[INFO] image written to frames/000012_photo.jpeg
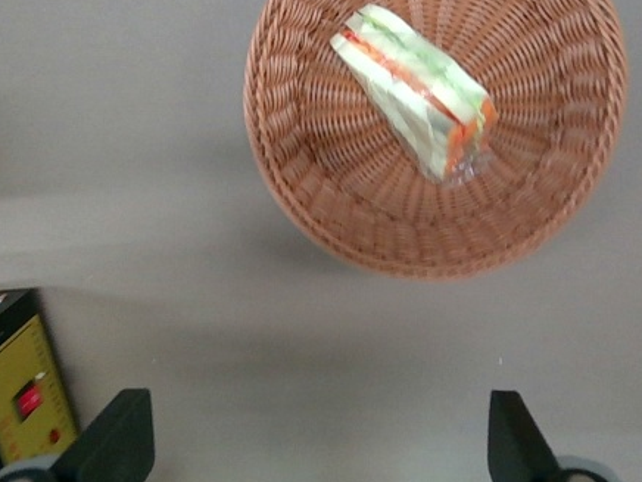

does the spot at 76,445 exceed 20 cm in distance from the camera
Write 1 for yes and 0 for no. 0
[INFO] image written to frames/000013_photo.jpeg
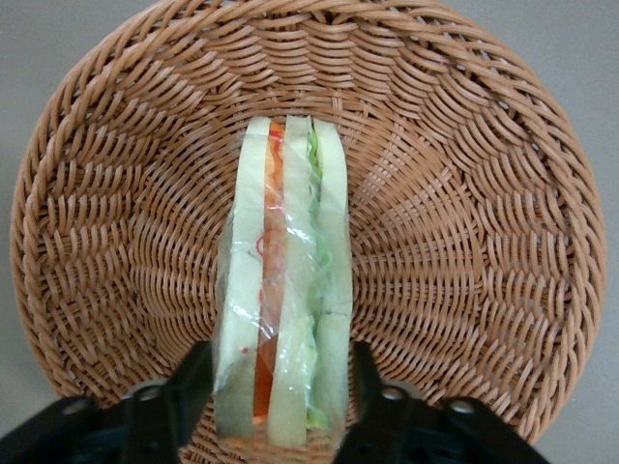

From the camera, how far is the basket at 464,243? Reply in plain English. The depth is 21.3 cm.
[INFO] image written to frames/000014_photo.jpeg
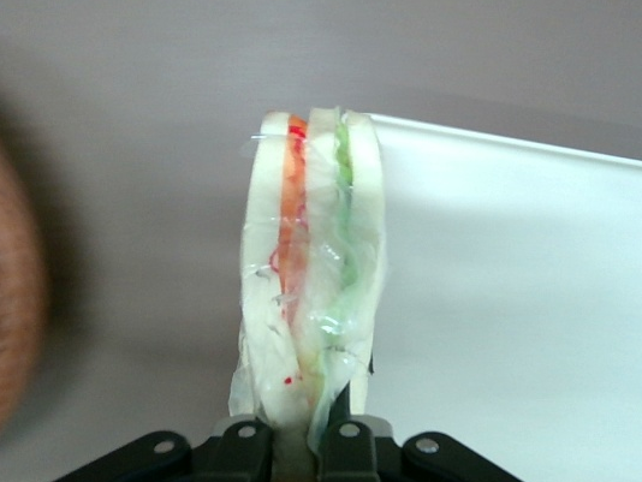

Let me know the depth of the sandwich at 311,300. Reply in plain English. Estimated at 13.5 cm.
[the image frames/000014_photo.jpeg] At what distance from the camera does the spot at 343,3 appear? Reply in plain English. 26.6 cm.
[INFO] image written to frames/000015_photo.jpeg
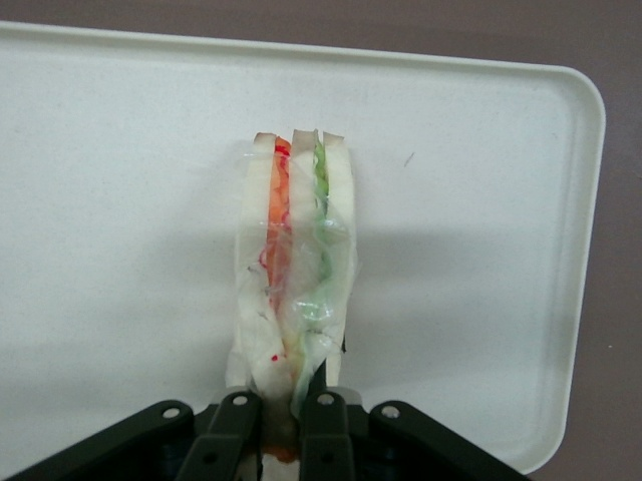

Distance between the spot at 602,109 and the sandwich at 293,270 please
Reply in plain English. Around 22.2 cm, point to point.
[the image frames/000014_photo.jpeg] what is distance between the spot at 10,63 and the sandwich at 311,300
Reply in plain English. ~25.6 cm
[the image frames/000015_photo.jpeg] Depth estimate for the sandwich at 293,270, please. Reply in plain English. Depth: 14.1 cm.
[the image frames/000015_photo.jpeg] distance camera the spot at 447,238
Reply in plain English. Looks like 24.0 cm.
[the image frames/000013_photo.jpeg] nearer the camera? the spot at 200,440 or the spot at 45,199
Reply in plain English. The closer one is the spot at 45,199.
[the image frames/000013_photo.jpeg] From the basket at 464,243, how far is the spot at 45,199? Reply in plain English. I'd say 22.4 cm.
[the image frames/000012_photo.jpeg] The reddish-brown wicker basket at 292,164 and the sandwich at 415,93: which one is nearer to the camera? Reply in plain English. Should be the sandwich.
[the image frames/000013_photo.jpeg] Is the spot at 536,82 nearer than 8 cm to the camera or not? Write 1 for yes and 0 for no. 0
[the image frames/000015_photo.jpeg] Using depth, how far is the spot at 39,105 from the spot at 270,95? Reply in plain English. Looks like 11.8 cm.
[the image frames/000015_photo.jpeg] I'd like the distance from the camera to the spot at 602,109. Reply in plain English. About 23.4 cm.
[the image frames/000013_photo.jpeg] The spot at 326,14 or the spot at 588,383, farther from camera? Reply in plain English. The spot at 588,383, by depth.
